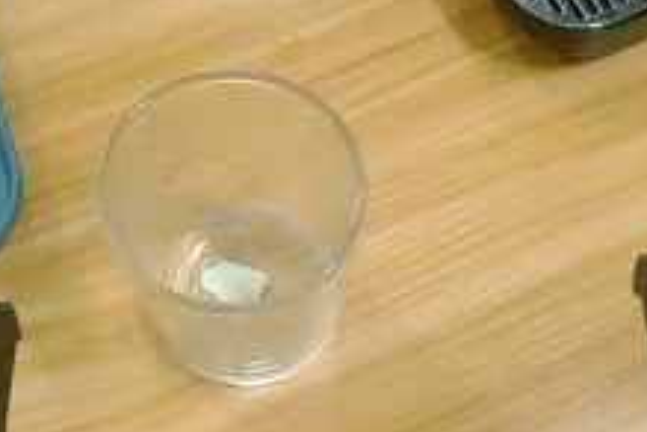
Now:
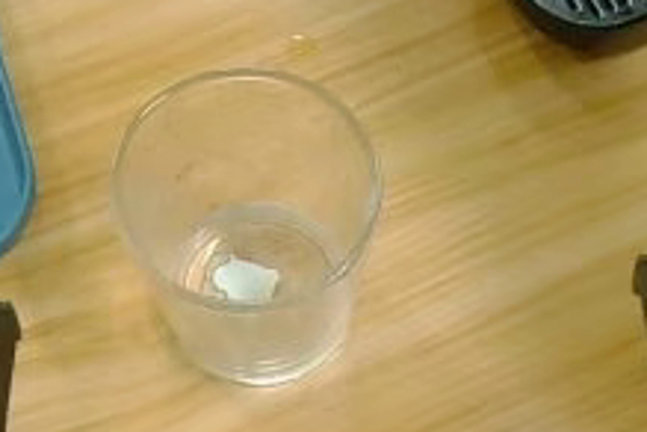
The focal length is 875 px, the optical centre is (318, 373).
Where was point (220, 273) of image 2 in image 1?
[207, 275]
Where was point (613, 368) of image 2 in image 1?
[600, 367]
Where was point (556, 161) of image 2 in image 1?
[543, 162]
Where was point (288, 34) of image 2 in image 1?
[275, 36]
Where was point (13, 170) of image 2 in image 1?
[1, 173]
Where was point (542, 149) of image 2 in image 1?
[528, 150]
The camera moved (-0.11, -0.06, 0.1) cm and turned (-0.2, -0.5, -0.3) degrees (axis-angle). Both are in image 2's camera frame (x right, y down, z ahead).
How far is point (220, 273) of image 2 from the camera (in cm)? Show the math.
Match in image 1: (207, 275)
Lens distortion: small
With the camera's turn undone = (207, 275) rotated by (0.2, 0.5, 0.3) degrees = (215, 271)
Shift in x = 215 - 220 = -5 px, too small to triangulate
Depth ~ 30.8 cm
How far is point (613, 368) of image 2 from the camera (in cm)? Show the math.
Match in image 1: (600, 367)
Lens distortion: small
With the camera's turn undone = (600, 367) rotated by (0.2, 0.5, 0.3) degrees = (608, 365)
Shift in x = 608 - 613 = -5 px, too small to triangulate
Depth ~ 30.7 cm
